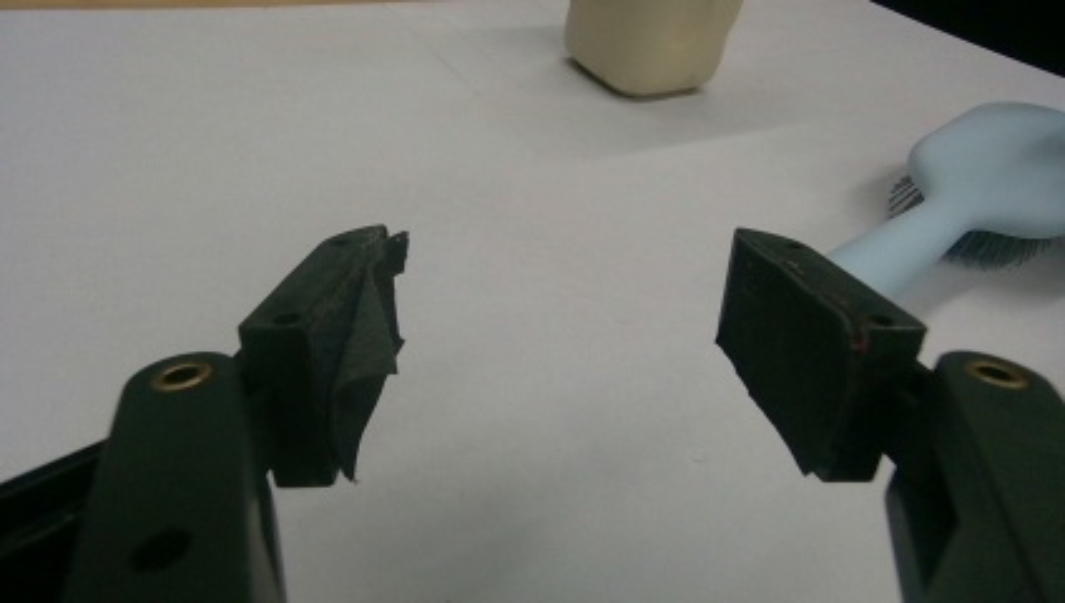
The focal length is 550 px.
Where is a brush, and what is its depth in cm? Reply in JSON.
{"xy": [968, 207], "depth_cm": 21.5}
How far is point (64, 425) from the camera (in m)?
0.13
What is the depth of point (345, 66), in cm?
30.6
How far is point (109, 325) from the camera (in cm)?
15.7
